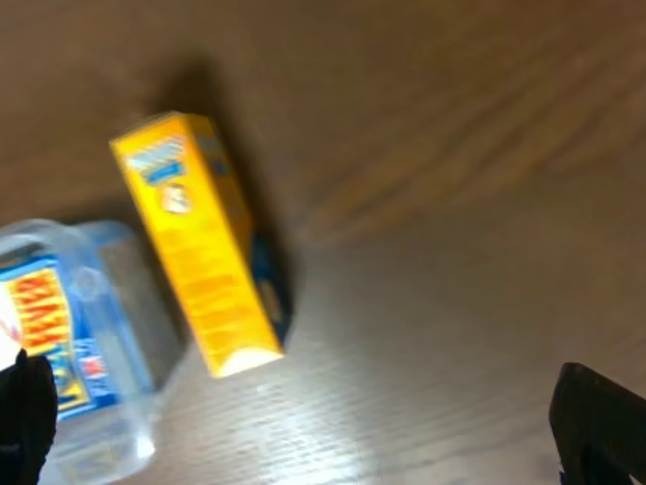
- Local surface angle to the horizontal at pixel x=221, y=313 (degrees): 1°
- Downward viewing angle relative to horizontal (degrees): 80°
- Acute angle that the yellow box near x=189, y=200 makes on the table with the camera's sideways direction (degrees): 68°
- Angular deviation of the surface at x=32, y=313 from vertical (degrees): 90°
